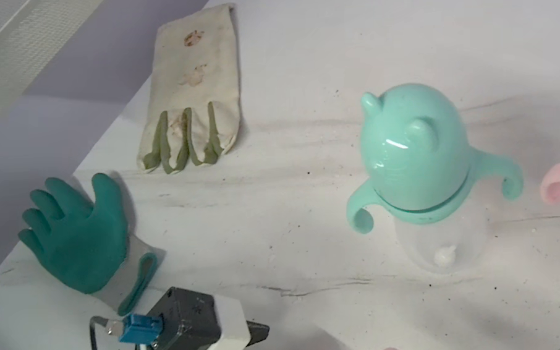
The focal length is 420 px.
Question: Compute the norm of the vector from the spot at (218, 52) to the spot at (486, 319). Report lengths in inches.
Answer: It's about 18.9 in.

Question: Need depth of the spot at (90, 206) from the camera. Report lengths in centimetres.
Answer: About 60.4 cm from the camera.

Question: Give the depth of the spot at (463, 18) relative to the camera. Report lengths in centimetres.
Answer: I'd estimate 47.5 cm.

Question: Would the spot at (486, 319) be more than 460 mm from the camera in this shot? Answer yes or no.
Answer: No

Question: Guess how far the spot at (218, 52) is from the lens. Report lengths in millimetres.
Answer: That's 631 mm.

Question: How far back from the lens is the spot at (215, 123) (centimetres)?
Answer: I'd estimate 56.6 cm.

